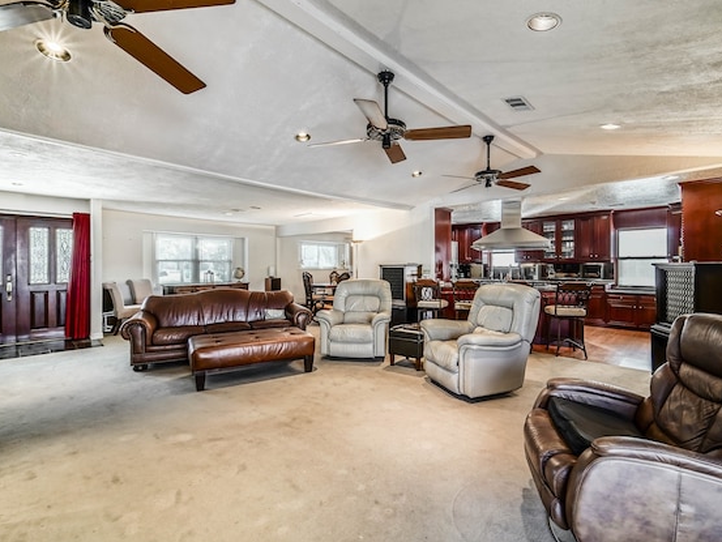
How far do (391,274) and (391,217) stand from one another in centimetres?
122

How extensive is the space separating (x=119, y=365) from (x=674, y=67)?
20.2 feet

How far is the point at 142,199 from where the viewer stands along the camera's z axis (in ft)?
21.3

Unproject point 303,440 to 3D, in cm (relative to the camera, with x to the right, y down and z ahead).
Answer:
(-41, 122, 270)

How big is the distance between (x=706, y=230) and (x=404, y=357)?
3871 mm

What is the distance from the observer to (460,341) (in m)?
3.39

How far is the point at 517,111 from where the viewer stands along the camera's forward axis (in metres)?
3.36

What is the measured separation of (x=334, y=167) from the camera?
510cm

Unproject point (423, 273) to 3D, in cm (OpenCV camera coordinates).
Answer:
(123, 5, 718)

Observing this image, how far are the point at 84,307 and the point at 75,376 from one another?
2.46 meters

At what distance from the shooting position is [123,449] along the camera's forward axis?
104 inches

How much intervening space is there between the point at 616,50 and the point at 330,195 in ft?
14.9

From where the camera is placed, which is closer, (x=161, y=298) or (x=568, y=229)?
(x=161, y=298)

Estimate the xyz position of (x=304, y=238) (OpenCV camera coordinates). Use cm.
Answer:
(-167, -99, 1124)

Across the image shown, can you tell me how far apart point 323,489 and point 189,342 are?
2704 mm

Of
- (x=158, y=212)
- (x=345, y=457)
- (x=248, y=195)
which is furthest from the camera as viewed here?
(x=158, y=212)

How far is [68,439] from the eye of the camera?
2.82m

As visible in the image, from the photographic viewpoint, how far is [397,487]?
2.11 meters

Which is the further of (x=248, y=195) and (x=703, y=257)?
(x=248, y=195)

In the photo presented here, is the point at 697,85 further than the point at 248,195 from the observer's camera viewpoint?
No

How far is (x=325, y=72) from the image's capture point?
2.98 metres

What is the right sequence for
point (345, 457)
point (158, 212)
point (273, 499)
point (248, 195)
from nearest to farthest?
point (273, 499)
point (345, 457)
point (248, 195)
point (158, 212)

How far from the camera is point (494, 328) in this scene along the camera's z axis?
3787 millimetres
